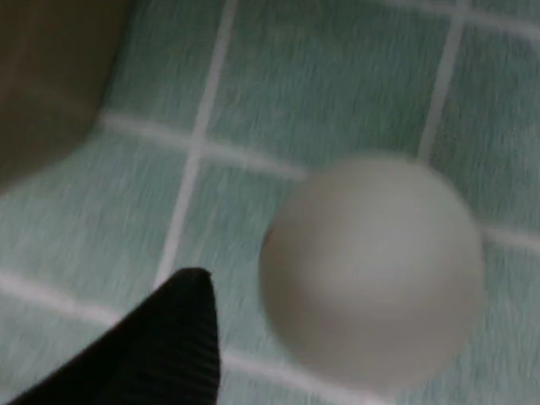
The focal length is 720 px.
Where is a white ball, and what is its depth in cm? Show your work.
Location: (371, 251)
Edges: (288, 351), (458, 196)
Size in pixels = sqrt((458 - 288)^2 + (351 - 196)^2) = 230 px
Real size ≈ 4.8 cm
Depth = focal length * real size / size in pixels = 720 * 4.8 / 230 = 15.0 cm
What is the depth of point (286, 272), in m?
0.152
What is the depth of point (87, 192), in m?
0.158
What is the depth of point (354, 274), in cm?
15.0
